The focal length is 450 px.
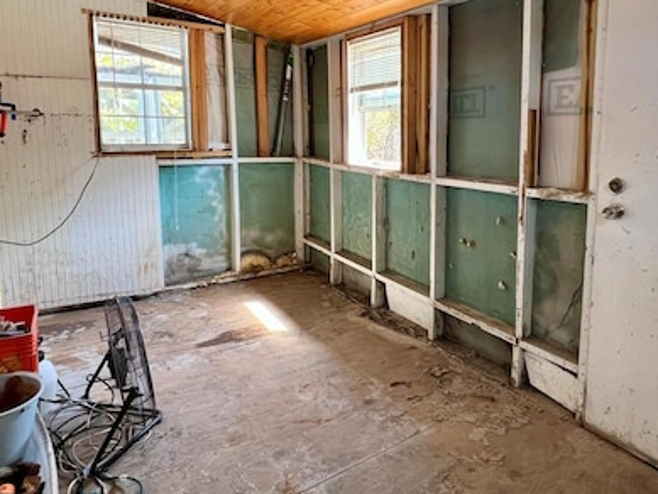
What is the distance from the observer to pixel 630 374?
80.2 inches

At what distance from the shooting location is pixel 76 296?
13.4 ft

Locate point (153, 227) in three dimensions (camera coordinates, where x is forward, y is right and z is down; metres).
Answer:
(4.24, -1.56, -0.21)

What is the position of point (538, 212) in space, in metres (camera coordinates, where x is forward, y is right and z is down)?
(2.46, 1.20, -0.20)

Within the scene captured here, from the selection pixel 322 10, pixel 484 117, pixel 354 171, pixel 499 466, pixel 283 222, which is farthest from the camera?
pixel 283 222

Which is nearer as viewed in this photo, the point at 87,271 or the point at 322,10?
the point at 322,10

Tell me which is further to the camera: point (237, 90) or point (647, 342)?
point (237, 90)

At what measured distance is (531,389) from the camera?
8.63ft

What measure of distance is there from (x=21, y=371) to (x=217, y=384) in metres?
1.03

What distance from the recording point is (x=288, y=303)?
13.5 feet

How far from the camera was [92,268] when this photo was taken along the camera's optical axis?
13.4ft

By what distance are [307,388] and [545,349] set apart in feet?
4.46

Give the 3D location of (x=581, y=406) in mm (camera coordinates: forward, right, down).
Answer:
(2300, 1277, 788)

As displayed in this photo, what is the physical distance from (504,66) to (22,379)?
2.74m

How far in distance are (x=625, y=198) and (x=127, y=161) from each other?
374 cm

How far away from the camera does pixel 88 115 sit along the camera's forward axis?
3783 mm

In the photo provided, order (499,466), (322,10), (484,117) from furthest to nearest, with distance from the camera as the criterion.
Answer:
(322,10) > (484,117) > (499,466)

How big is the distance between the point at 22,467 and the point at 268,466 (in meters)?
0.93

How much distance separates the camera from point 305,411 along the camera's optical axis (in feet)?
8.42

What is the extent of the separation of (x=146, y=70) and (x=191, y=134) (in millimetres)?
669

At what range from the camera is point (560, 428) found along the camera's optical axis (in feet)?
7.55

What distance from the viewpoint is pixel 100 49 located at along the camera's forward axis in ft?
12.4

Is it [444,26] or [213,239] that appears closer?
[444,26]
